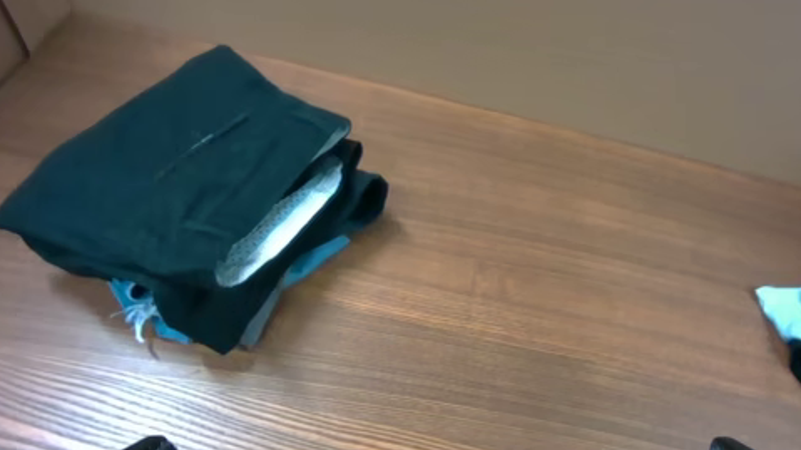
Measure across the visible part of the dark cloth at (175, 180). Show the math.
Real size ≈ 22.9 cm
Opposite edges: (114, 113), (273, 287)
Size in pixels = √((273 - 114)² + (287 - 113)²) = 236 px
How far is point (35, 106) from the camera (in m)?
0.659
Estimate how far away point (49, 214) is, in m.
0.451
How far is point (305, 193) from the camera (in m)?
0.546
